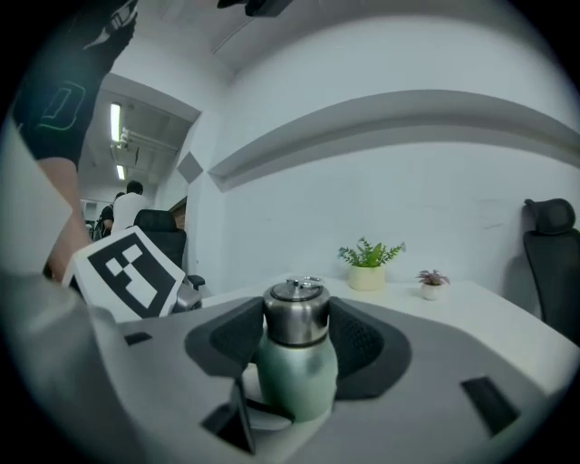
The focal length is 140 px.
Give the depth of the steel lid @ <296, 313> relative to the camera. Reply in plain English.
In this image, the depth of the steel lid @ <296, 313> is roughly 9.3 cm.
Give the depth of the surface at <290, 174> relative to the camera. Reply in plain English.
In this image, the depth of the surface at <290, 174> is roughly 72.2 cm.
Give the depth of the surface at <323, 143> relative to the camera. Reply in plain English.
In this image, the depth of the surface at <323, 143> is roughly 62.6 cm.
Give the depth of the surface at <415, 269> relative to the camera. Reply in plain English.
In this image, the depth of the surface at <415, 269> is roughly 40.9 cm.
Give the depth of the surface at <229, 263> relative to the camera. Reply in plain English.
In this image, the depth of the surface at <229, 263> is roughly 98.4 cm.
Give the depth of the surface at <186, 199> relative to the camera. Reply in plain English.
In this image, the depth of the surface at <186, 199> is roughly 144.4 cm.
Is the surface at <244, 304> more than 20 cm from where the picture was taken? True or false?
false
